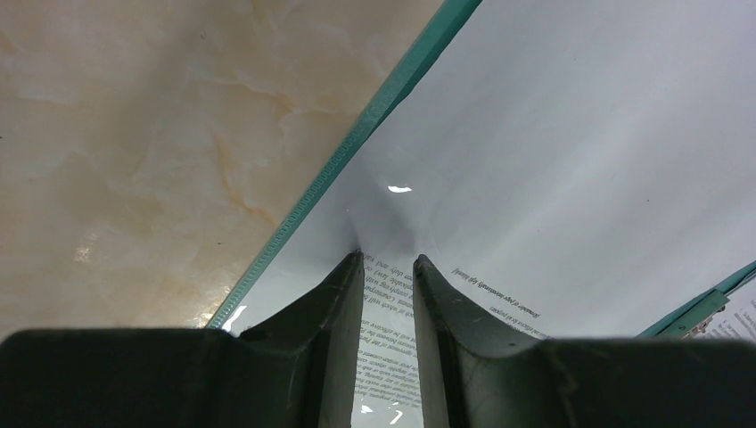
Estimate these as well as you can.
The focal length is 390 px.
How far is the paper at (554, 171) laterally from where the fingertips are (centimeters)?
6.9 to the right
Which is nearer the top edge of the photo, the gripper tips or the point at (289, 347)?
the gripper tips
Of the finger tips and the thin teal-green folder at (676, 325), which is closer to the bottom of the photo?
the thin teal-green folder at (676, 325)
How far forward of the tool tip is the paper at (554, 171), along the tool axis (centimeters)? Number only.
3.2
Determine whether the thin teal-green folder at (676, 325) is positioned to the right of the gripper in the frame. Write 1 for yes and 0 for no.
1
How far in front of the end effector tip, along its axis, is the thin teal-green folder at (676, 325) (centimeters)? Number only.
2.7
